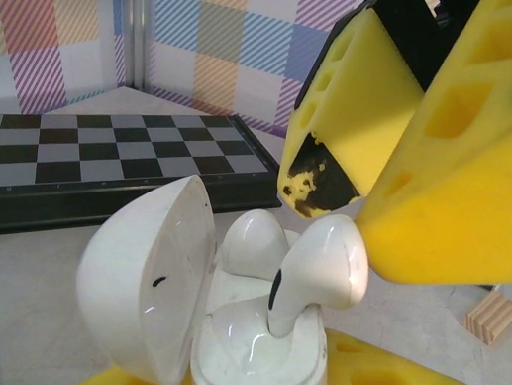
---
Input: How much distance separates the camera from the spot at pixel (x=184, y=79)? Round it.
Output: approx. 77 cm
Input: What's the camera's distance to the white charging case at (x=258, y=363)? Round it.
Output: approx. 5 cm
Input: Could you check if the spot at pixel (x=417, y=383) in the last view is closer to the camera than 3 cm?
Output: nope
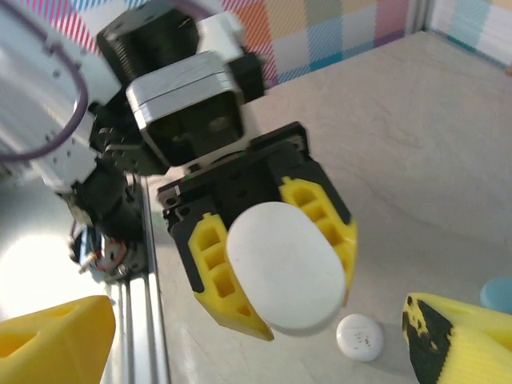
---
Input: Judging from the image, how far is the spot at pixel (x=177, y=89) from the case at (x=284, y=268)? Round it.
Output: approx. 8 cm
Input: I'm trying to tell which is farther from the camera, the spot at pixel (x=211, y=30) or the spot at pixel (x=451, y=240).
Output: the spot at pixel (x=451, y=240)
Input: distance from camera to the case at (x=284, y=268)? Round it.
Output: approx. 13 cm
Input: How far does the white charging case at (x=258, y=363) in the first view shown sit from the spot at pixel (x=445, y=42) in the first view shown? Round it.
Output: approx. 11 cm
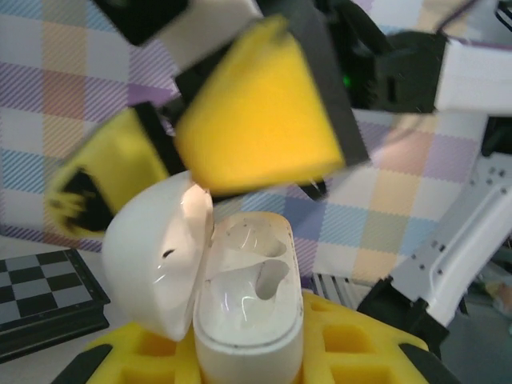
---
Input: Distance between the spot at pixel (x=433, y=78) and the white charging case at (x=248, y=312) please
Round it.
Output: approx. 23 cm
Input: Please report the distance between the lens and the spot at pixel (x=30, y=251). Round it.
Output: approx. 60 cm
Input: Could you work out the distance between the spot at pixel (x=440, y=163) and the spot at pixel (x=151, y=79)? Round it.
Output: approx. 61 cm
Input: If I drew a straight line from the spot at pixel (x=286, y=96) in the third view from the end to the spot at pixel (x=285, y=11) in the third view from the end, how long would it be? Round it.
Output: approx. 14 cm
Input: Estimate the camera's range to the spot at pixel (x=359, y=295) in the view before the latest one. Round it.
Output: approx. 39 cm
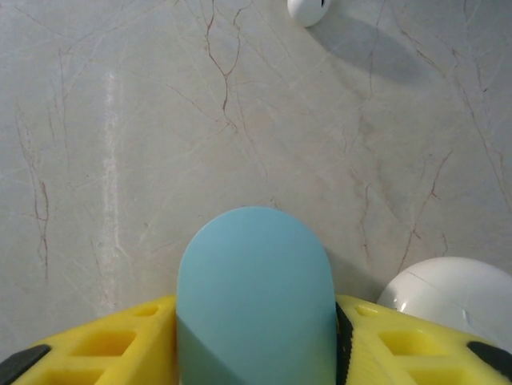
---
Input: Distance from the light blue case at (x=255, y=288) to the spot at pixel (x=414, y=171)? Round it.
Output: approx. 7 cm
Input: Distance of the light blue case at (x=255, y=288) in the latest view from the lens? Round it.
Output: approx. 8 cm
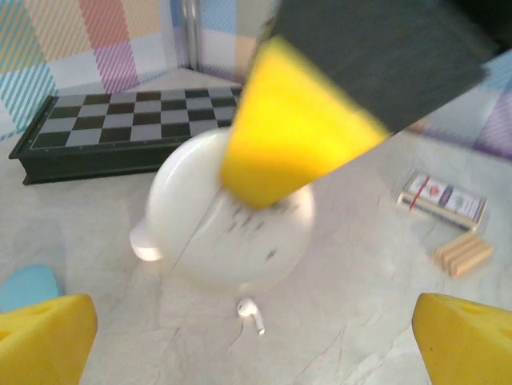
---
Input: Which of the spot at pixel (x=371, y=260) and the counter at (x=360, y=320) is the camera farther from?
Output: the spot at pixel (x=371, y=260)
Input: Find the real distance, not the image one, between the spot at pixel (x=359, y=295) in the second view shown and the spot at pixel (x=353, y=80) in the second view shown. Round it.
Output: approx. 48 cm
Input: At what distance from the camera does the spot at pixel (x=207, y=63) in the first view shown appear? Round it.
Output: approx. 73 cm
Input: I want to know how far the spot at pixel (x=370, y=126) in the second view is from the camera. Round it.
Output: approx. 57 cm
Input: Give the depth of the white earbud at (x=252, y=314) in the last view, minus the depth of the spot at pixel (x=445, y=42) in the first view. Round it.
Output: 16 cm
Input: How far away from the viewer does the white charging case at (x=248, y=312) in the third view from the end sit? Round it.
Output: approx. 6 cm
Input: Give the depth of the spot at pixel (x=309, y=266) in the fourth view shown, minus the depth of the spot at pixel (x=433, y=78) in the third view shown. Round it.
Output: -13 cm
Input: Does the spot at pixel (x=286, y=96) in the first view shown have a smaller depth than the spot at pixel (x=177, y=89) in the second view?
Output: nope
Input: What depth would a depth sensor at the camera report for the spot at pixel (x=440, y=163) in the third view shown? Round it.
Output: approx. 64 cm
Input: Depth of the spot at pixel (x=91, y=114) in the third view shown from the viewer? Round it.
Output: approx. 64 cm
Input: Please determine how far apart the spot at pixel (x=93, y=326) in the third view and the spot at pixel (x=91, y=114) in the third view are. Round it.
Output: approx. 42 cm
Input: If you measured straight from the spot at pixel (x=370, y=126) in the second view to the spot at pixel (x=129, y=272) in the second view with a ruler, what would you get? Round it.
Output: approx. 48 cm
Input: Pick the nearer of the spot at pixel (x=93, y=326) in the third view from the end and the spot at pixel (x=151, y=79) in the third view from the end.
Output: the spot at pixel (x=93, y=326) in the third view from the end
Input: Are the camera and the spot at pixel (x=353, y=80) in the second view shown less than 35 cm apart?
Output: nope
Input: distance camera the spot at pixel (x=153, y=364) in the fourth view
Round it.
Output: approx. 7 cm
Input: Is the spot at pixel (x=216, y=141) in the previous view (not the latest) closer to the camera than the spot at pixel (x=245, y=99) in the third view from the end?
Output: nope
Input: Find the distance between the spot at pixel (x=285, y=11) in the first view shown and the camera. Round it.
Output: approx. 64 cm
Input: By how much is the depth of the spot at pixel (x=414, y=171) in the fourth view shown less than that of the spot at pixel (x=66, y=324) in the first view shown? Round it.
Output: 18 cm
